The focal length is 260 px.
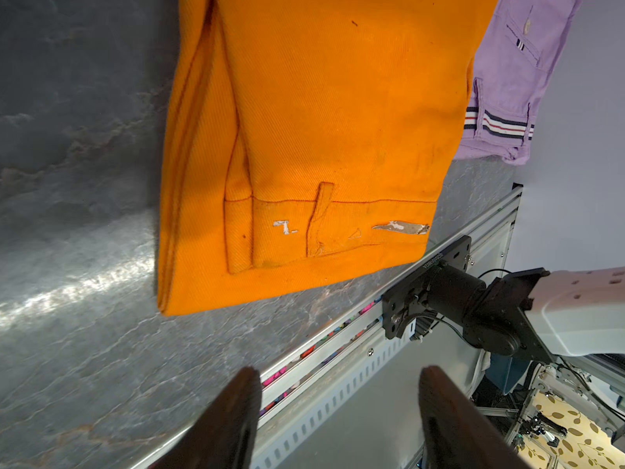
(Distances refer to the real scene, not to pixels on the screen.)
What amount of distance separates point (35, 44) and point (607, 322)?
1.248 feet

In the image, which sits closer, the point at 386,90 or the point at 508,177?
the point at 386,90

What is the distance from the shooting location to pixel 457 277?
0.319 meters

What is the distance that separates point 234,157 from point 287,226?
0.046m

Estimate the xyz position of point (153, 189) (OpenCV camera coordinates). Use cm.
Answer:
(-8.1, -2.2, 14.3)

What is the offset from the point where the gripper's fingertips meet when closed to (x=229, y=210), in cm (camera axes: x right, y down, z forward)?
(-5.1, -6.1, 4.5)

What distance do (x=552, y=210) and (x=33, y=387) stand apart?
67.5 centimetres

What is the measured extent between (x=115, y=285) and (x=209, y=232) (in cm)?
5.7

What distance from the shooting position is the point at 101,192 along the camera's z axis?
132 millimetres

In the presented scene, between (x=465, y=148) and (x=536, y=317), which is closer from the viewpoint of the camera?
(x=536, y=317)

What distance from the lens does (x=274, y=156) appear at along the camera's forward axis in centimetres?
13.9

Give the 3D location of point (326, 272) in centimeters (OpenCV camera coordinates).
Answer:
(1.2, 2.8, 21.0)

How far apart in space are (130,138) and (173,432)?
0.606ft

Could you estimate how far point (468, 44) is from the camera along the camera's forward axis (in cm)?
19.7

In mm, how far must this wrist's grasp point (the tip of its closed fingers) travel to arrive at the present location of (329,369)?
212

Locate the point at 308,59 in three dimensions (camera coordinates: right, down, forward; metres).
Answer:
(-0.001, -0.083, 0.132)

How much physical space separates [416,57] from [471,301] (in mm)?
253

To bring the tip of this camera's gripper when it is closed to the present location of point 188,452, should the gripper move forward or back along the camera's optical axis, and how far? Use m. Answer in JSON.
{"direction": "back", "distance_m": 0.035}

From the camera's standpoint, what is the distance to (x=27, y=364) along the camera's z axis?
0.137 m

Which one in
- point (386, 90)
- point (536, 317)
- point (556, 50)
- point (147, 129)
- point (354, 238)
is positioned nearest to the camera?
point (147, 129)

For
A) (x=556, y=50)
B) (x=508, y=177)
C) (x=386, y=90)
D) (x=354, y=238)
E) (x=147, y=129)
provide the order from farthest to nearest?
(x=508, y=177), (x=556, y=50), (x=354, y=238), (x=386, y=90), (x=147, y=129)

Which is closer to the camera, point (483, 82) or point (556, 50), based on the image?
point (483, 82)

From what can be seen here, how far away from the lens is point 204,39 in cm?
11.7

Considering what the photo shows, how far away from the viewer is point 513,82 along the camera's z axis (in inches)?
11.27

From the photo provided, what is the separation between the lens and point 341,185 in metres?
0.170

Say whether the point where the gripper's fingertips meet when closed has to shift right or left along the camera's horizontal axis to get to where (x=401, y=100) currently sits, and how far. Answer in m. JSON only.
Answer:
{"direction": "right", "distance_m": 0.055}

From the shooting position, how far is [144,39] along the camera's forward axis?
0.123 meters
